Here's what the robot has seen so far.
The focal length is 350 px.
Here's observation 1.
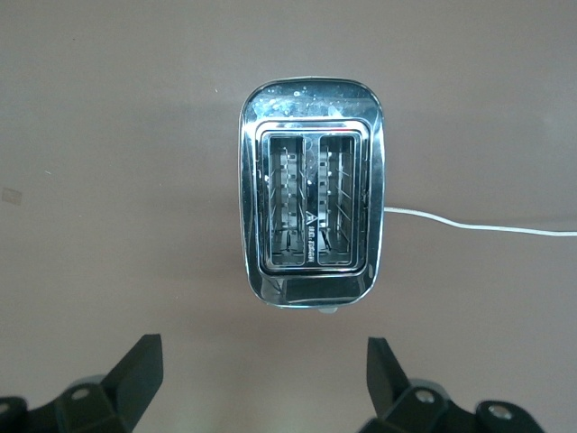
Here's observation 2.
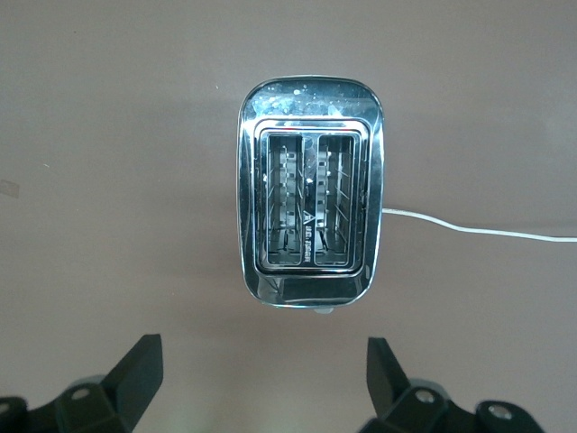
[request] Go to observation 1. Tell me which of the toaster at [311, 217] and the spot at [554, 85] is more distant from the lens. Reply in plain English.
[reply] The spot at [554, 85] is further.
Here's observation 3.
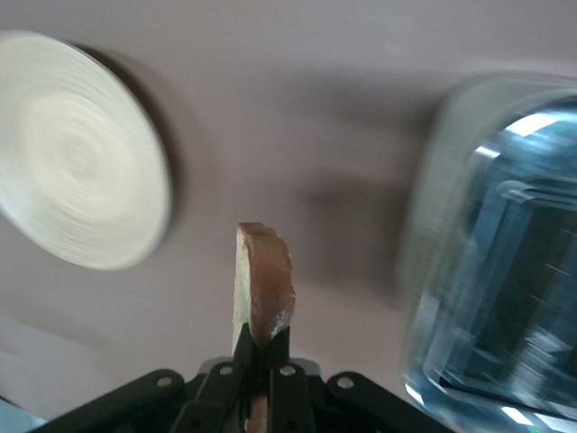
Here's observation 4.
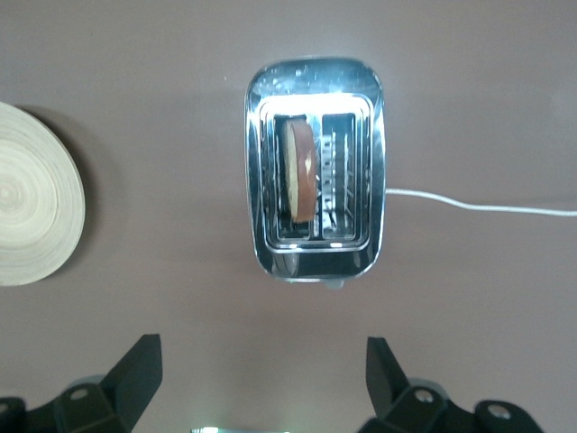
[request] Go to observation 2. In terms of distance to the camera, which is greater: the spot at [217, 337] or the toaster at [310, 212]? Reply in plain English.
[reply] The spot at [217, 337] is further.
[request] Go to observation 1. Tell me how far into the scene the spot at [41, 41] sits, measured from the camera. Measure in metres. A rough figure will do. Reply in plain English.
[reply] Its depth is about 0.50 m.
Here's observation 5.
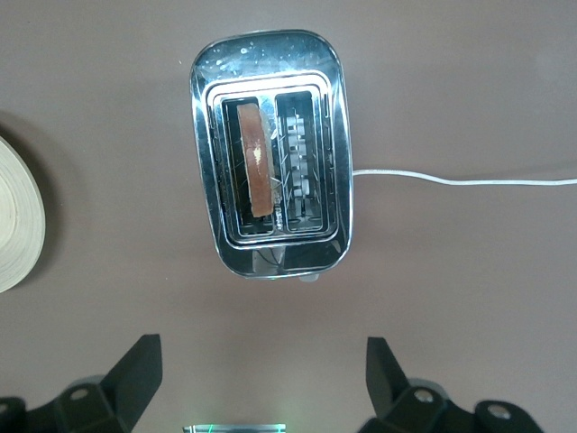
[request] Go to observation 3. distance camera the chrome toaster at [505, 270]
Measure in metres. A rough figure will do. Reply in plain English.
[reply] Close to 0.21 m.
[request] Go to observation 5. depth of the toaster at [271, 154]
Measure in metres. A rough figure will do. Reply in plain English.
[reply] Depth: 0.33 m.
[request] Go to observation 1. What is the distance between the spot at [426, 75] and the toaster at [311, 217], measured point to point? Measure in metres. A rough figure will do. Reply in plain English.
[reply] About 0.31 m apart.
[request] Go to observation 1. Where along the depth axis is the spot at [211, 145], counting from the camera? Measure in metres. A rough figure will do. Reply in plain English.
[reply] I'd say 0.54 m.
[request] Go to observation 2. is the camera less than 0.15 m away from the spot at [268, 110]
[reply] no
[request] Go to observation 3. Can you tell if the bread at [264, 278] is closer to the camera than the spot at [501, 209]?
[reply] yes
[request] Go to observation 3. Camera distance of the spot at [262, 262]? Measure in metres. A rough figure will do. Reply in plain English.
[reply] Estimated at 0.16 m.
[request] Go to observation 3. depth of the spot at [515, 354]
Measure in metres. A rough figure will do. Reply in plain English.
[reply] It's roughly 0.23 m from the lens.
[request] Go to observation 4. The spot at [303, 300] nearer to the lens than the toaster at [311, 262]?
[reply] no
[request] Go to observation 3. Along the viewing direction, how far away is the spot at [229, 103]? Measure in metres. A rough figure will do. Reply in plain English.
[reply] 0.40 m from the camera.
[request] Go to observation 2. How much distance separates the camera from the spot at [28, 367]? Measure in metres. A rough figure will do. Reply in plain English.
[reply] Its depth is about 0.61 m.
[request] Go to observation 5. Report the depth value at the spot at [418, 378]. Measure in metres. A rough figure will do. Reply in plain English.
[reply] Close to 0.63 m.
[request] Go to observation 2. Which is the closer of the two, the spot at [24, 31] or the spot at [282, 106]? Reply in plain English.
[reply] The spot at [282, 106] is nearer.
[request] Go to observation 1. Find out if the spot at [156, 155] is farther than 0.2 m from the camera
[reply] yes
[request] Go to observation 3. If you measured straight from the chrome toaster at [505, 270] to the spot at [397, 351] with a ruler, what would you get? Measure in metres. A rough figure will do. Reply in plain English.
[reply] Around 0.31 m, point to point.
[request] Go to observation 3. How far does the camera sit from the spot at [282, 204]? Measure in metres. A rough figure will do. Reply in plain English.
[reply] About 0.43 m from the camera.
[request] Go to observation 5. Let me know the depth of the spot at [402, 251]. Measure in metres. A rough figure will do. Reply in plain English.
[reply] About 0.56 m from the camera.
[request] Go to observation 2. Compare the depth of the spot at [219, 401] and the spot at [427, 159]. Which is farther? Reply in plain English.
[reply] The spot at [219, 401] is further.
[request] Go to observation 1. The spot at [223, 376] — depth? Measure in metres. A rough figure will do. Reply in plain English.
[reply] It's 0.62 m away.
